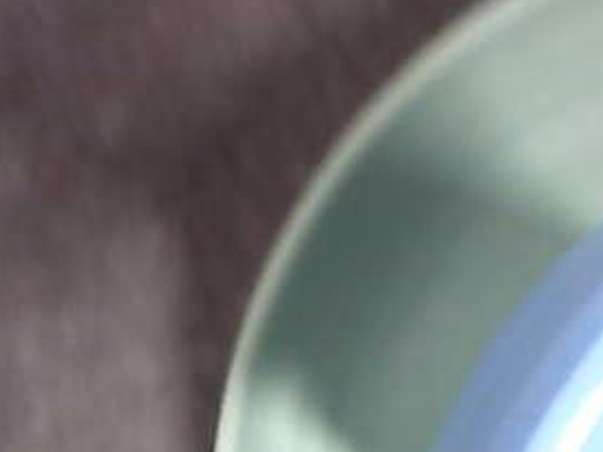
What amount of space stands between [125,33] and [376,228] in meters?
0.057

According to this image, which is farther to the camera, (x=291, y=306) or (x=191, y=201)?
(x=191, y=201)

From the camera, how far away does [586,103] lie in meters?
0.180

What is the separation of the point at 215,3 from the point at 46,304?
0.062 metres

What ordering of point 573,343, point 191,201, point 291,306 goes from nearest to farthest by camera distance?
point 573,343, point 291,306, point 191,201

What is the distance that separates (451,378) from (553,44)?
63 millimetres

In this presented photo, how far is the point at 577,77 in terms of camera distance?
17.7 centimetres

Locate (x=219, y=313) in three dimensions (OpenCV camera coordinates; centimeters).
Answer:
(-1.5, 1.6, 18.7)

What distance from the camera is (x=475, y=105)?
176 mm

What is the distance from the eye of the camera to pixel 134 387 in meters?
0.187

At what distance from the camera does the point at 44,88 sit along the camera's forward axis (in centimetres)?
18.5

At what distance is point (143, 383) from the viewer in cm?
18.8

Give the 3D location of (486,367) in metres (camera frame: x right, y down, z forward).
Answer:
(0.020, 0.016, 0.108)

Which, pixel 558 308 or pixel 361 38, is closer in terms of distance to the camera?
pixel 558 308

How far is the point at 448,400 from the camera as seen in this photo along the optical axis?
0.184m

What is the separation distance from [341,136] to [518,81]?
34mm

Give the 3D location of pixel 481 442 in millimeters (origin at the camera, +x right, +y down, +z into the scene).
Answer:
(16, 20, 88)

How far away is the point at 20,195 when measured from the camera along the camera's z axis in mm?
186

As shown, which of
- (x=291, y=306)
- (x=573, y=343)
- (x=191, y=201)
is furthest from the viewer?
(x=191, y=201)

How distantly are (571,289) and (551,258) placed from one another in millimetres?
92

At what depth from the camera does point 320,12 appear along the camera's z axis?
0.186 m

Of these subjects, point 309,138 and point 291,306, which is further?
point 309,138

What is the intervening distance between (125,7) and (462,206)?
0.228 ft
